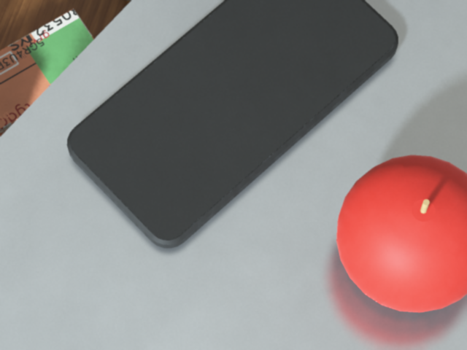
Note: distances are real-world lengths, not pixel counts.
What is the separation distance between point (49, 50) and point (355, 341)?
71.8cm

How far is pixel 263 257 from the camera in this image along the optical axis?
710 millimetres

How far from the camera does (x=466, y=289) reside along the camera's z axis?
2.194ft

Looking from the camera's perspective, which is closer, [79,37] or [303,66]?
[303,66]

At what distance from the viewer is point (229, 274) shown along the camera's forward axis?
70.8 centimetres

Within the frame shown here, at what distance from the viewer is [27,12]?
145.8 centimetres

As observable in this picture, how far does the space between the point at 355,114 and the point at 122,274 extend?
128mm

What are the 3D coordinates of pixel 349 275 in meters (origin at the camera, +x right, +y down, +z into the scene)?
(0.049, 0.042, 0.679)

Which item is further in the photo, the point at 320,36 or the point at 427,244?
the point at 320,36

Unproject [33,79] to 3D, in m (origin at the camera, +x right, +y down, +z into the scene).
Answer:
(-0.167, -0.079, 1.353)

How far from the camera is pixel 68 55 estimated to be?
1.361 m

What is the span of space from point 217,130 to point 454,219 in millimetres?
123

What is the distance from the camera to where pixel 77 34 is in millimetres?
1368

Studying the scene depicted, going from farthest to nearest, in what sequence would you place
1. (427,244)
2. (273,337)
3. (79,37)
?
(79,37) > (273,337) > (427,244)

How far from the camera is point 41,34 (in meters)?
1.368

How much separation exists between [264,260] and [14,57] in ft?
2.274

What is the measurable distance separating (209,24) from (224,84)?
0.030m

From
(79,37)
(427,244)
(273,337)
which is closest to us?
(427,244)

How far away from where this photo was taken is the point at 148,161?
71.7 centimetres

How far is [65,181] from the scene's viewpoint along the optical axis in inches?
28.43

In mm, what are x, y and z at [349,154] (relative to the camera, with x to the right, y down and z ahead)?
(52, -9, 727)

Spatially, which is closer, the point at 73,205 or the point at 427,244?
the point at 427,244

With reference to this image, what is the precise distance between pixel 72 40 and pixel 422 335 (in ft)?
2.378
